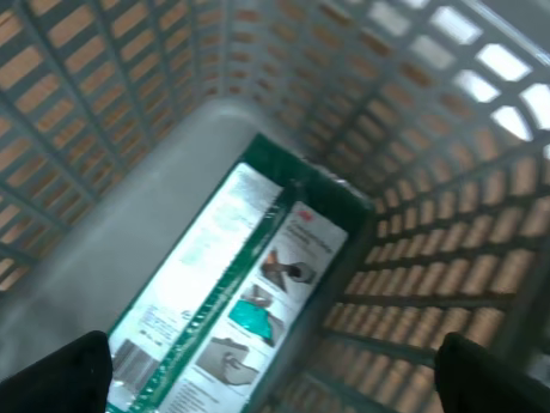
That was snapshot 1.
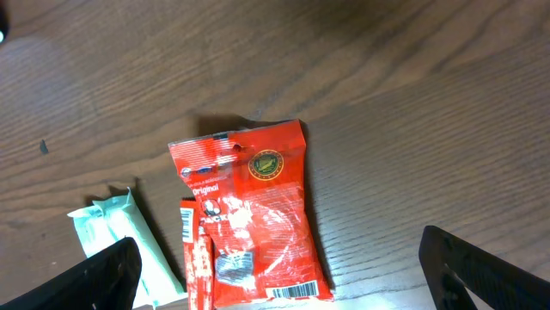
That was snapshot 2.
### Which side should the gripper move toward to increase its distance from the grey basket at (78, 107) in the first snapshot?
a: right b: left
a: right

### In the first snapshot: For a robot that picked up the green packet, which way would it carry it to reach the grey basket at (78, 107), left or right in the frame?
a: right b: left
b: left

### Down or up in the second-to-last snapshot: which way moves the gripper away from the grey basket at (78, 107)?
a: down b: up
a: down

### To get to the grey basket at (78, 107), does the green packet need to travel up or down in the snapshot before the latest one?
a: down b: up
b: up

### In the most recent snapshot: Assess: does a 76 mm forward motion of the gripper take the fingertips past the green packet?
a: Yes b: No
b: No

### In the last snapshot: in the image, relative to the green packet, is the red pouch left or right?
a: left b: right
b: right

